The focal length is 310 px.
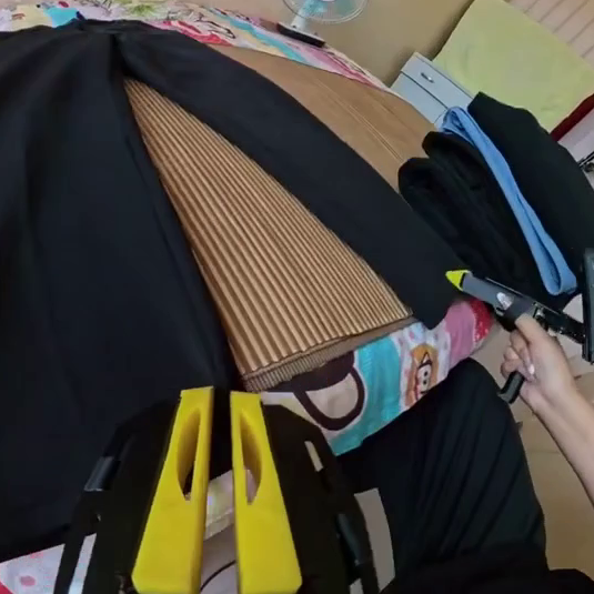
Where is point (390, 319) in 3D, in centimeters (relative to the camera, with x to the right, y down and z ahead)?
(8.8, 1.7, 29.9)

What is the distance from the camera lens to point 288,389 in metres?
0.199

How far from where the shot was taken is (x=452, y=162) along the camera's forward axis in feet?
1.675

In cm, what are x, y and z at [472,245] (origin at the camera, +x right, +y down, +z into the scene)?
(28.3, -9.8, 49.2)

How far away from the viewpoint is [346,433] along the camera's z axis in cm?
21.9

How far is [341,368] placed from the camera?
236 millimetres

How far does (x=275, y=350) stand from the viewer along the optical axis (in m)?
0.209

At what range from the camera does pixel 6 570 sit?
67mm

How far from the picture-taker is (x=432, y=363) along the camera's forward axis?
0.336 meters

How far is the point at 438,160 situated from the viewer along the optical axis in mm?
511

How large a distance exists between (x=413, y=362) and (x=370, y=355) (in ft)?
0.237

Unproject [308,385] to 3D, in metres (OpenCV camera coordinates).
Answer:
(0.008, 0.059, 0.209)

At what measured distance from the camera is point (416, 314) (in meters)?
0.329
